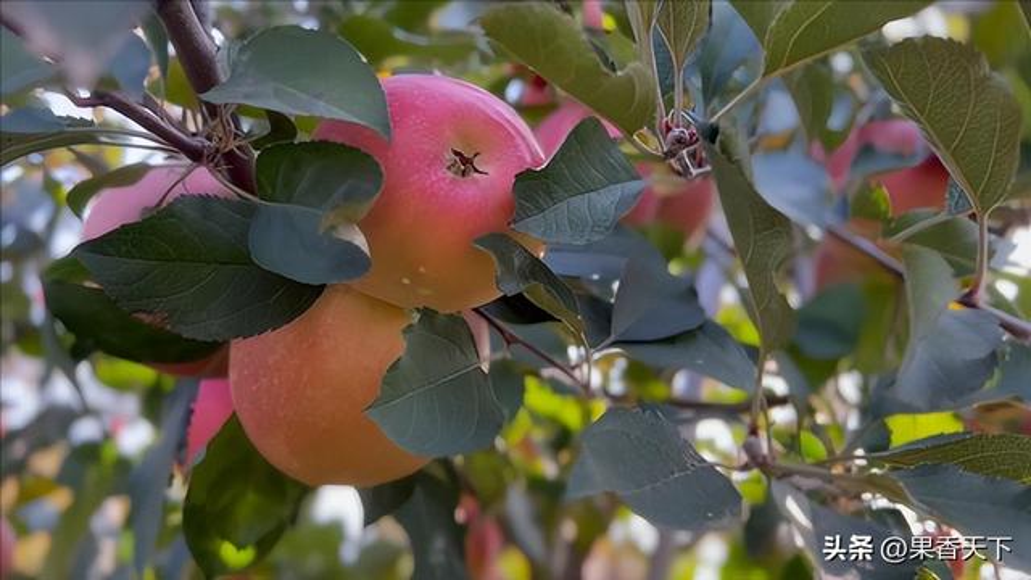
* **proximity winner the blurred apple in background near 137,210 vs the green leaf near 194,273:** the green leaf
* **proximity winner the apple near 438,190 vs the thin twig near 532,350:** the apple
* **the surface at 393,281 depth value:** 61.3cm
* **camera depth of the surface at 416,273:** 60.4cm
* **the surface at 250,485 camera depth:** 73.7cm
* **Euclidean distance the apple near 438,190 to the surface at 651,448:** 11.0cm
